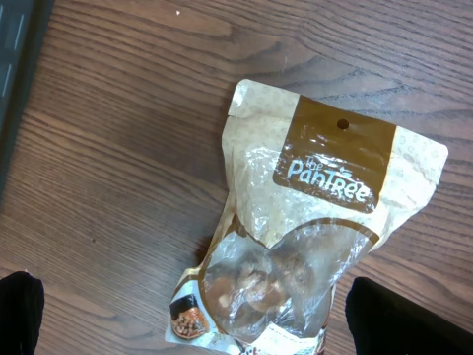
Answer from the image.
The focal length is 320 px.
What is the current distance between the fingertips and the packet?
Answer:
~154 mm.
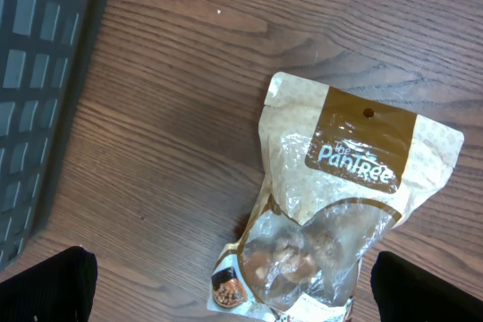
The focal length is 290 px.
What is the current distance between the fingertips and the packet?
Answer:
~154 mm.
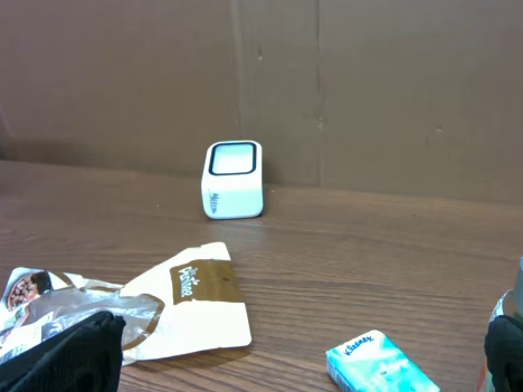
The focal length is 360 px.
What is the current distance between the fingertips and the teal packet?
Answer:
~200 mm.
